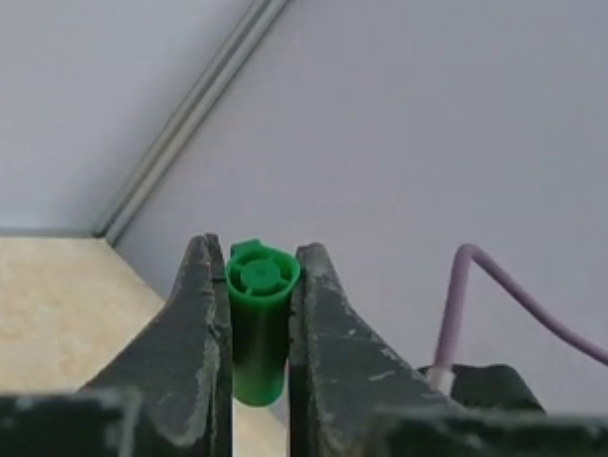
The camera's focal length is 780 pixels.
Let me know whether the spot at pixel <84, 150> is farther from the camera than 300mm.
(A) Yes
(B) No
A
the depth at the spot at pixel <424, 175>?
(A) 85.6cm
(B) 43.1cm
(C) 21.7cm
A
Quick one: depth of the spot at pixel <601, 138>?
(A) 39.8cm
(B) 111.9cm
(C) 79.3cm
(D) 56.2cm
C
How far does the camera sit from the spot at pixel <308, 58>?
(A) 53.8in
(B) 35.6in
B
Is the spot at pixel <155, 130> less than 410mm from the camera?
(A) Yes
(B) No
B
